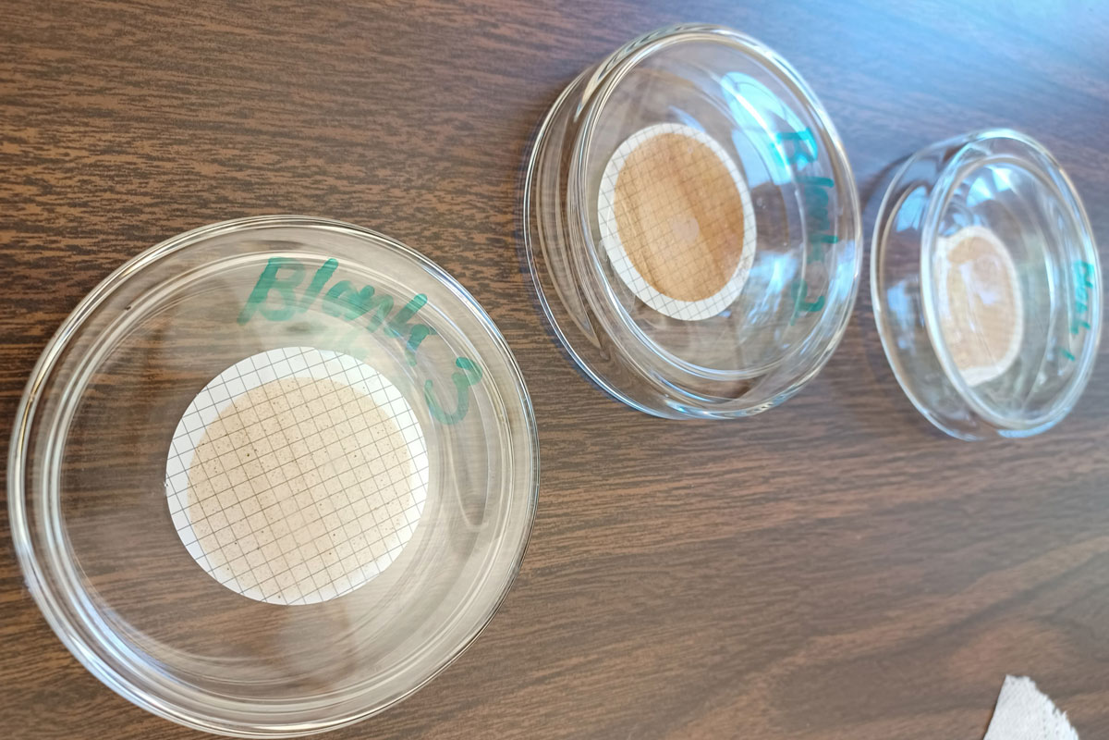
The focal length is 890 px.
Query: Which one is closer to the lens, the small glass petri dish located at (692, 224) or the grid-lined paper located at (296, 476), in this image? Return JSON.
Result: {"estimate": "grid-lined paper"}
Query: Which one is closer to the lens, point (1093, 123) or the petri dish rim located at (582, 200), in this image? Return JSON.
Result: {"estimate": "petri dish rim located at (582, 200)"}
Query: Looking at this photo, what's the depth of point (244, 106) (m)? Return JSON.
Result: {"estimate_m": 0.164}
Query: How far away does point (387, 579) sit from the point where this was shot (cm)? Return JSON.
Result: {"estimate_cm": 18.0}
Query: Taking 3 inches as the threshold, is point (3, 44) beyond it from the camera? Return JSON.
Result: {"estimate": true}
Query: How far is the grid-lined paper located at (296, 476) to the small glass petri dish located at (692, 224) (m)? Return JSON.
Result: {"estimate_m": 0.103}
